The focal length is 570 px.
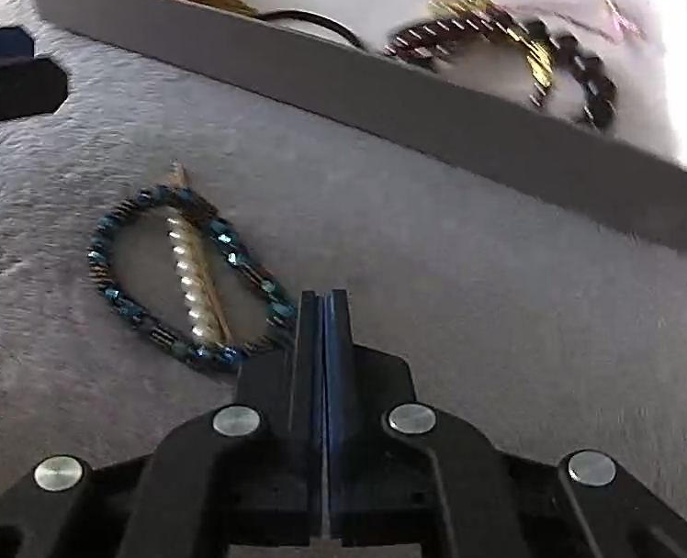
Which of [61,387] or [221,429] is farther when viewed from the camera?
[61,387]

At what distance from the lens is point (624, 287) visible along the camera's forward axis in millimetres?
167

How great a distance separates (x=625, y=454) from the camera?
0.14m

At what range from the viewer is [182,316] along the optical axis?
15.5cm

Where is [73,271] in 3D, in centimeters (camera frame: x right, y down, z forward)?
(-8.3, 0.0, 16.0)

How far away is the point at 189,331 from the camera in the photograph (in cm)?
15.3

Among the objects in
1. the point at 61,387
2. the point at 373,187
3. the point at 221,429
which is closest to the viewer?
the point at 221,429

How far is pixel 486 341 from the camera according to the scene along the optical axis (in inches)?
6.19

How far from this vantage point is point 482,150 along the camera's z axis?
17.6 centimetres

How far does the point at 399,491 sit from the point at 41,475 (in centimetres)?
4.9

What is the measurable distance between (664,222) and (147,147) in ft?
0.59

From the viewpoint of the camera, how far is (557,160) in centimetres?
16.4

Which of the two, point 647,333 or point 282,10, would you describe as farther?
point 282,10

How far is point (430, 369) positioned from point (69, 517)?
108 mm

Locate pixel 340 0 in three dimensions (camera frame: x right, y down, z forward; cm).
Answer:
(-0.1, -12.6, 23.4)

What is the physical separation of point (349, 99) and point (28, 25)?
17.2 centimetres

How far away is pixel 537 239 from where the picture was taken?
175mm

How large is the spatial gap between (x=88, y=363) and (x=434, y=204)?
117 mm

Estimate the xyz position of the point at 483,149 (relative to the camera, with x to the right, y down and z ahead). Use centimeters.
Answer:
(4.6, -4.1, 17.6)

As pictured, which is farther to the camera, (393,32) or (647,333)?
(393,32)

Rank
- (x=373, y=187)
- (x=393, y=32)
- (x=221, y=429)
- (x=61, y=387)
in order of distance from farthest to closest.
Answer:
(x=393, y=32) > (x=373, y=187) > (x=61, y=387) > (x=221, y=429)

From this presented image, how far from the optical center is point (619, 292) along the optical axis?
166 mm

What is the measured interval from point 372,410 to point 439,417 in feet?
0.04
